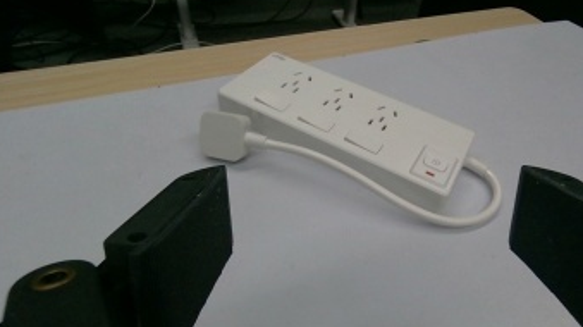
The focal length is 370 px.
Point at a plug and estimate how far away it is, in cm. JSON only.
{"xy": [222, 133], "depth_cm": 28.8}
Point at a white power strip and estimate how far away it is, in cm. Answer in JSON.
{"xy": [349, 128], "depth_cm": 31.0}
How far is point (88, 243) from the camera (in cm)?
24.1
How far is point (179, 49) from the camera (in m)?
1.64
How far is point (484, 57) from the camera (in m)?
0.46
